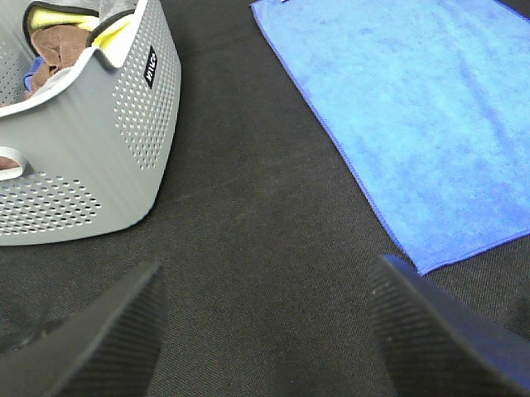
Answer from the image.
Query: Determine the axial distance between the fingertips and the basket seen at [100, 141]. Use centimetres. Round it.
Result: 24 centimetres
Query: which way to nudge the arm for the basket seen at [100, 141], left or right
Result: Left
